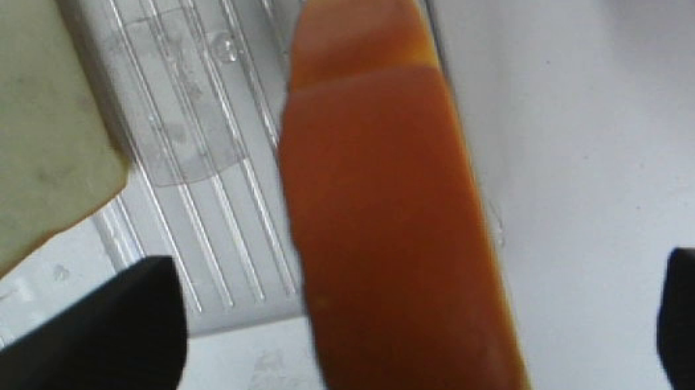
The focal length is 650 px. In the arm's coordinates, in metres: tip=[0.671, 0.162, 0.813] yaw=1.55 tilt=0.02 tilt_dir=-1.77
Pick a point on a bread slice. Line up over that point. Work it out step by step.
Bread slice: pixel (62, 168)
Where the gripper would land: (423, 134)
Gap right in the picture ≈ -0.094 m
Gap up in the picture ≈ -0.002 m
Picture right, in the arm's axes = (cos(yaw), sin(yaw)) = (cos(1.55), sin(1.55)) = (0.021, 1.000)
Picture up, in the arm's axes = (-sin(yaw), cos(yaw)) = (-1.000, 0.021)
Move = gap right × picture right + gap up × picture up = -0.094 × (0.021, 1.000) + (-0.002) × (-1.000, 0.021) = (0.000, -0.094) m
Target = tip + move = (0.671, 0.162) + (0.000, -0.094) = (0.671, 0.068) m
Distance to move = √(0.000² + (-0.094)²) = 0.094 m
Lined up before moving (within 0.02 m)? 0.094 ≥ 0.02, so no
